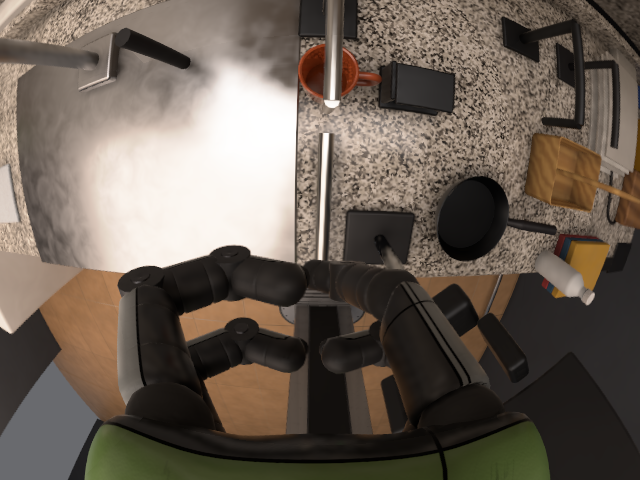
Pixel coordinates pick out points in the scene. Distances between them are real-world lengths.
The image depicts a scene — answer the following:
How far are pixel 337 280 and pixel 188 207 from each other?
1.294 ft

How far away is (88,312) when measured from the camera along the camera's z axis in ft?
5.52

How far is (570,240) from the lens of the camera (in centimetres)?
41.7

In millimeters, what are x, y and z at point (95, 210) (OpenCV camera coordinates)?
(-473, -62, 406)

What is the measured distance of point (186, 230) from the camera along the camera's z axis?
43.0 centimetres

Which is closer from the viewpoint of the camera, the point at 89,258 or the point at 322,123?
the point at 322,123

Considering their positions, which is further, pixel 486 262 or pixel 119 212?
pixel 486 262

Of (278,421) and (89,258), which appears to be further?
(278,421)

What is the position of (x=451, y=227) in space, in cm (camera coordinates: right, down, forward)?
(24.2, -2.3, 43.9)

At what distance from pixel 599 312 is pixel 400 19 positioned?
1.69 metres

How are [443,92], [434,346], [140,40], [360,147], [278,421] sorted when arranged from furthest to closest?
1. [278,421]
2. [360,147]
3. [443,92]
4. [140,40]
5. [434,346]

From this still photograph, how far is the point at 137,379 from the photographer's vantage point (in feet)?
0.12

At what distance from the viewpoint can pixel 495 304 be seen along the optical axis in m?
1.69

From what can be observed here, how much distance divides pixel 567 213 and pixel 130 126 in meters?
0.96

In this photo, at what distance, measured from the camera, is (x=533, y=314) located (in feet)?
4.53

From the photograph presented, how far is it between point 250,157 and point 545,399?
0.45m

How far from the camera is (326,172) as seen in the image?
38.1 centimetres

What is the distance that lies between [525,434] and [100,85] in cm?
61.2

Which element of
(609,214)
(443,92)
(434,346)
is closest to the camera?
(434,346)

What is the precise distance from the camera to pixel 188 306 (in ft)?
0.25

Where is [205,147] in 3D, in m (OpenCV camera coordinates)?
(-0.184, -0.149, 0.375)

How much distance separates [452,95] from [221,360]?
381 millimetres

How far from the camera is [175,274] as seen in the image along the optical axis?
7.6 cm
